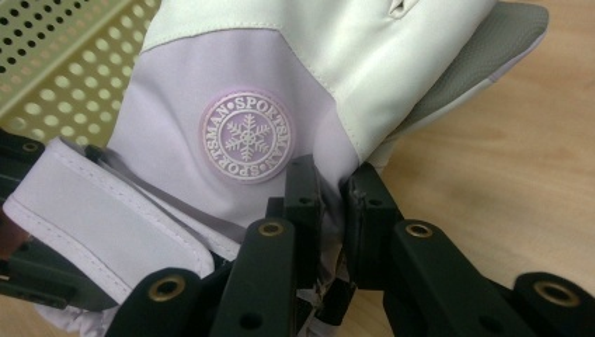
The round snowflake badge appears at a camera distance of 4 inches.
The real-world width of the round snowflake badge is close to 1 inch.
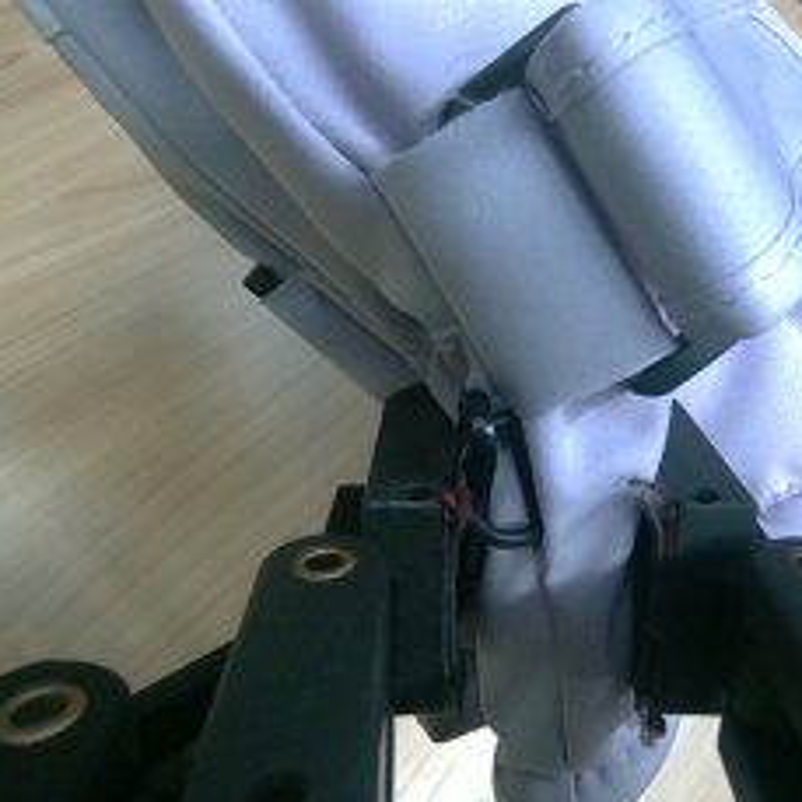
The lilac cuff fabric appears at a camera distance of 3 inches.
